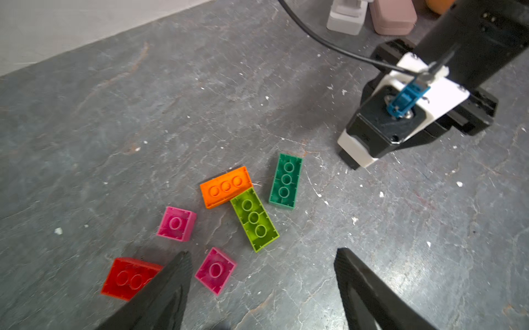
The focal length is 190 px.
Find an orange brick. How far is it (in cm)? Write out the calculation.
Pixel: (232, 183)
Opposite edges: (203, 197), (249, 177)
Apparent span = sqrt((249 - 203)^2 + (197 - 177)^2) = 50 px
True span ≈ 6.5 cm
Depth = focal length * true span / apparent span = 190 * 6.5 / 50 = 24.7 cm
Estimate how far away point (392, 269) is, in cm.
21.5
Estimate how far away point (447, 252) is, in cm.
22.1
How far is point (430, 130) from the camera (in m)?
0.152
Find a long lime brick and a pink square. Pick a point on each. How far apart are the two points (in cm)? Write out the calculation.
Long lime brick: at (261, 233), depth ≈ 21.5 cm
Pink square: at (179, 219), depth ≈ 21.8 cm
Gap across the image ≈ 9.9 cm
Depth gap = 21.8 - 21.5 = 0.3 cm
Total distance = sqrt(gap across the image^2 + depth gap^2) = sqrt(9.9^2 + 0.3^2) = 9.9 cm
